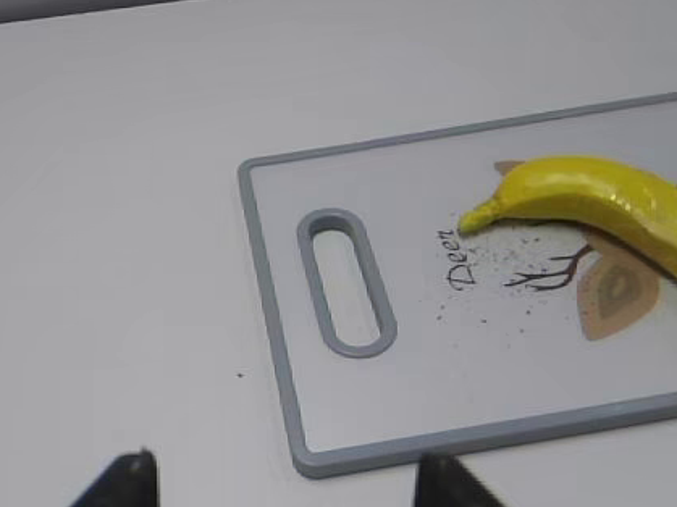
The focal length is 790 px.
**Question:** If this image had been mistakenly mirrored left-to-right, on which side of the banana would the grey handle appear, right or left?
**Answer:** right

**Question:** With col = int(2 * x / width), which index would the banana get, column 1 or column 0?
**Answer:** column 1

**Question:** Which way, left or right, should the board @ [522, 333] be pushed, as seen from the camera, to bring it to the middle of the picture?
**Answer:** left

